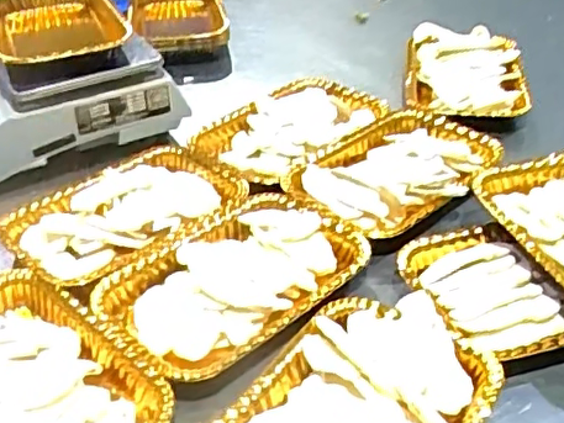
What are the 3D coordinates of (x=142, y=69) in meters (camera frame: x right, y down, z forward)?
(-0.127, -0.129, 0.629)

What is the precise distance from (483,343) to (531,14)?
2.144ft

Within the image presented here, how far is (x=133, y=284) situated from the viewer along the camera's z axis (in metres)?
0.500

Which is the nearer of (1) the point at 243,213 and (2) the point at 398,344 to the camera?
(2) the point at 398,344

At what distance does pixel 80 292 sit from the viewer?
1.585 feet

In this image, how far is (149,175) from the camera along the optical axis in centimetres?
58.7

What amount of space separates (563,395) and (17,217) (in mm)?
417

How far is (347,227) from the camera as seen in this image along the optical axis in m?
0.550

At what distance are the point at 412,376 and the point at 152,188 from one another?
270 mm

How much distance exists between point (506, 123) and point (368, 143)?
0.147m

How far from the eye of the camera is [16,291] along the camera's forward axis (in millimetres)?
492

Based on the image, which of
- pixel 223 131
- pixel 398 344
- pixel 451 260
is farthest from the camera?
pixel 223 131

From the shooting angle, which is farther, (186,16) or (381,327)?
(186,16)

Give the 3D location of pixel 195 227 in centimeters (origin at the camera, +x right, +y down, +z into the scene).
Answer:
(-6.7, 1.2, 54.0)

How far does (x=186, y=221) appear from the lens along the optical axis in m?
0.543

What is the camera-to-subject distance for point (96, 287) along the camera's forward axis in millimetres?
478

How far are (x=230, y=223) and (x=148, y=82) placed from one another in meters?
0.172

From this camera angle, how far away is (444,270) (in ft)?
1.691

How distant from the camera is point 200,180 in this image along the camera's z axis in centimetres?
60.6

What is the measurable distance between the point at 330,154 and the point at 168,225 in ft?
0.577

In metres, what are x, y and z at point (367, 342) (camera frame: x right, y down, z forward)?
(0.054, 0.083, 0.444)

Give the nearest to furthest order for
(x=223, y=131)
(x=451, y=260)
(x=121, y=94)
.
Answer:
(x=451, y=260) → (x=121, y=94) → (x=223, y=131)

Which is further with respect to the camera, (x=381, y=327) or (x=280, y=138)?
(x=280, y=138)
